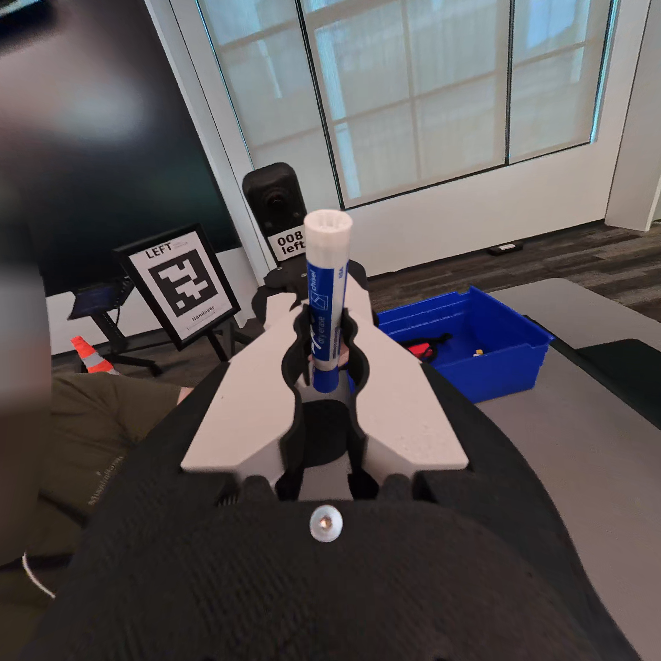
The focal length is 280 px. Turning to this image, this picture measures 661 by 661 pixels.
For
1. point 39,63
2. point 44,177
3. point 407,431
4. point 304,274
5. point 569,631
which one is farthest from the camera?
point 44,177

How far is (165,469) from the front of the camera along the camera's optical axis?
6.3cm

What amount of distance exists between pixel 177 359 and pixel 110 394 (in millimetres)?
2383

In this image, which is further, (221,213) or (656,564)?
(221,213)

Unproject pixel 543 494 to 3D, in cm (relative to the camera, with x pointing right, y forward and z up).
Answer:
(4.5, 5.8, -3.4)

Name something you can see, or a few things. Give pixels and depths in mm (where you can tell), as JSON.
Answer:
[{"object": "blue bin", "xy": [501, 343]}, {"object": "marker", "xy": [323, 322], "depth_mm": 131}, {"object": "orange cone", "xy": [89, 354], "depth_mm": 1479}]

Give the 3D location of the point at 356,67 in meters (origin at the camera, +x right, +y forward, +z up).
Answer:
(0.210, 2.242, 2.128)

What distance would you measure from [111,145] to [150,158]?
6.11 inches

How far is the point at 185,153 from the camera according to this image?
3.899ft

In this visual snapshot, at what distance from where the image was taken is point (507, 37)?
84.80 inches

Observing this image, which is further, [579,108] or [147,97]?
[579,108]

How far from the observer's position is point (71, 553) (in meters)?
0.307

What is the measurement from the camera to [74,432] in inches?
14.38

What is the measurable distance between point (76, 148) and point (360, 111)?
6.918 ft

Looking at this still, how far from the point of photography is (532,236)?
2.876 metres

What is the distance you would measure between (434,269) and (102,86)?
8.667 ft

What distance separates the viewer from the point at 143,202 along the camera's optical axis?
126.9cm

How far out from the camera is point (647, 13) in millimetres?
2037
